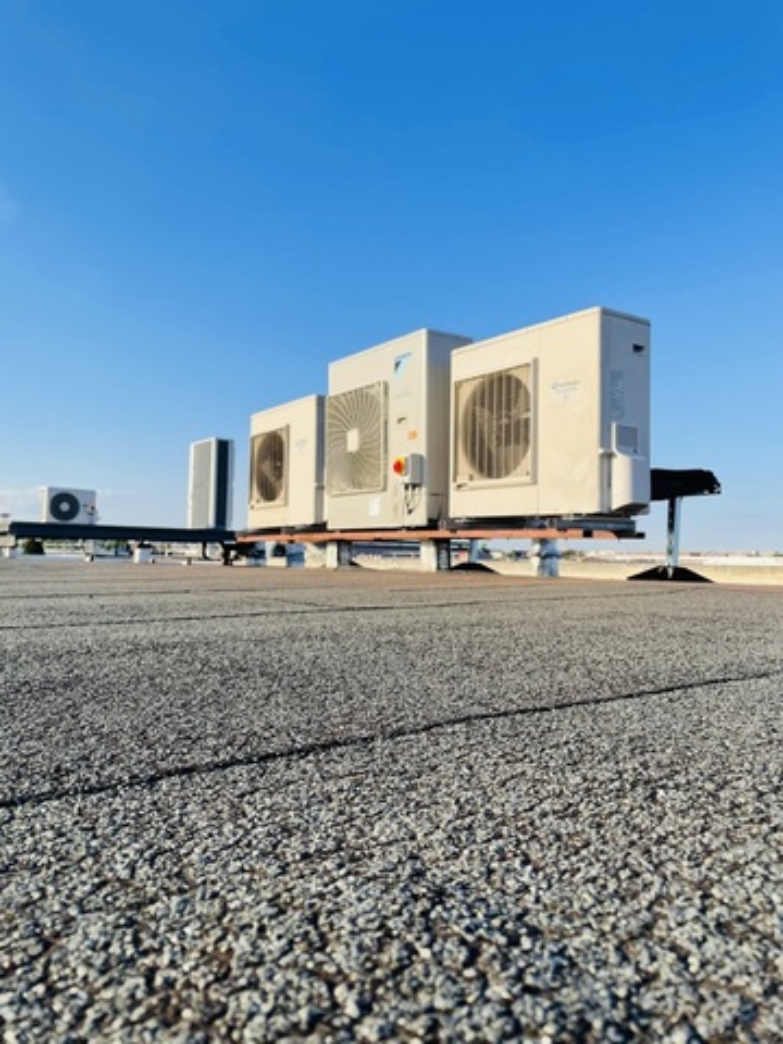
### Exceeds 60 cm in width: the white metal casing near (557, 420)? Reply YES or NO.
YES

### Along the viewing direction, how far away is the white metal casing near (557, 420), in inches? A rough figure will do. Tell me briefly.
Measured from the camera, the white metal casing near (557, 420) is 162 in away.

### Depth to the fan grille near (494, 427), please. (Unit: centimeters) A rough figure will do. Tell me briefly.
Along the camera's viewing axis, the fan grille near (494, 427) is 441 cm out.

